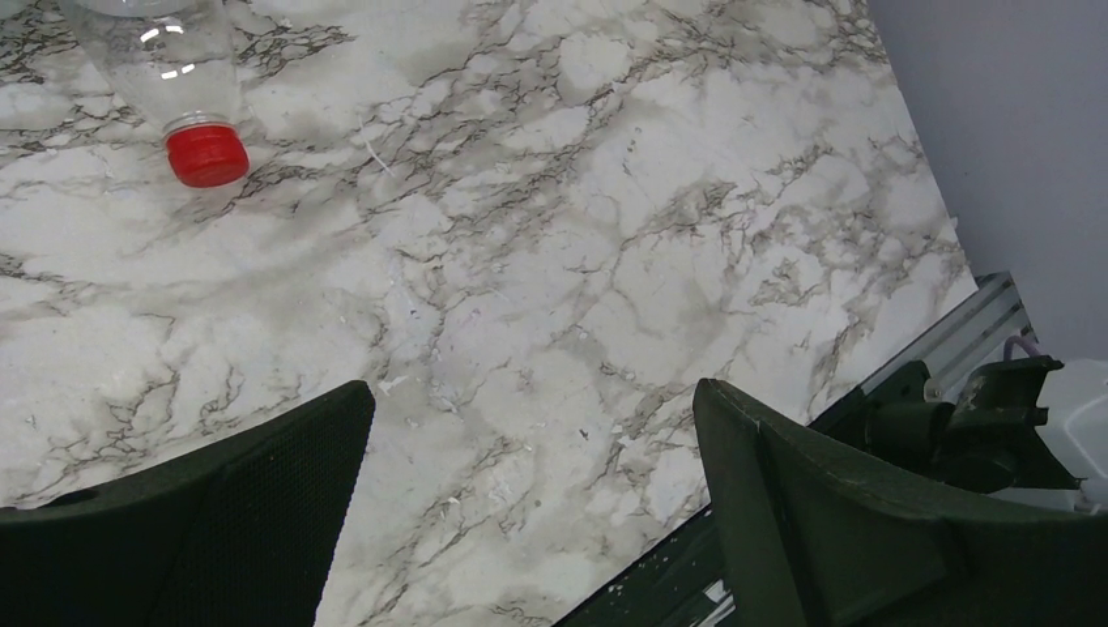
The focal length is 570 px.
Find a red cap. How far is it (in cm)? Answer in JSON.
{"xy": [208, 156], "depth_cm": 25.5}
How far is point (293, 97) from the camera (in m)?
0.319
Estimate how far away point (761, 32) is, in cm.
51.6
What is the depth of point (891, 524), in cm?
6.6
